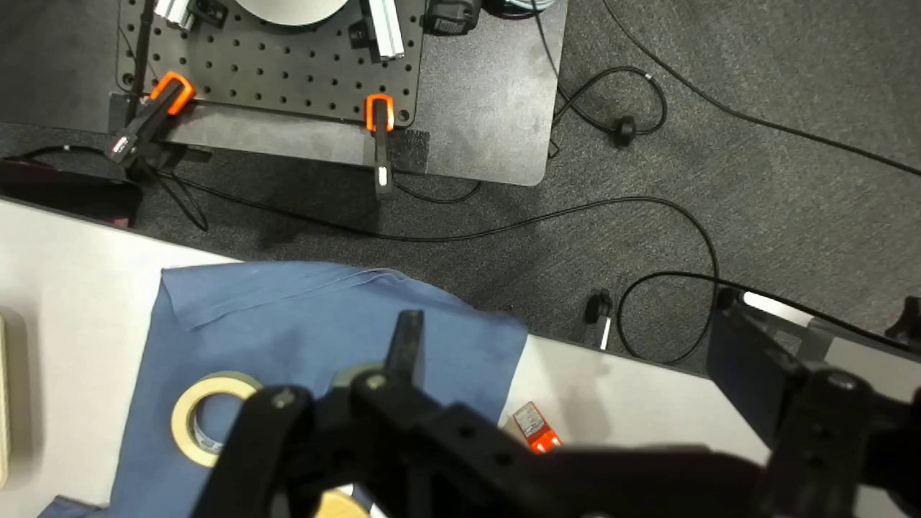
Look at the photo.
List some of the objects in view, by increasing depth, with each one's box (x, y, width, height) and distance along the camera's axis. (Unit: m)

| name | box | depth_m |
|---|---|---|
| orange black clamp | [106, 72, 89, 97] | 0.526 |
| orange black clamp | [365, 94, 29, 105] | 0.553 |
| perforated metal plate | [117, 0, 308, 127] | 0.554 |
| small orange box | [513, 401, 48, 52] | 0.603 |
| masking tape roll | [171, 371, 91, 97] | 0.635 |
| blue cloth | [92, 263, 435, 255] | 0.652 |

